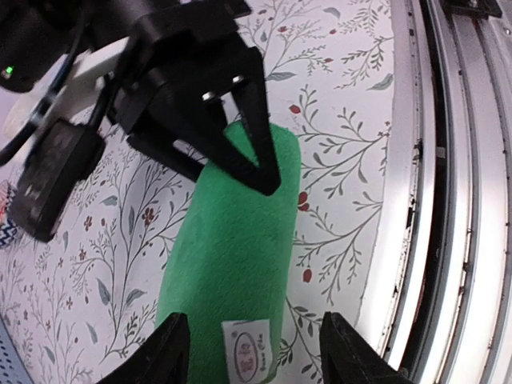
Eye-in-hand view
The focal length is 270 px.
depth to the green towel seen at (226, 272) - 118 millimetres
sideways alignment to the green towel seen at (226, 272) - left: 12 millimetres
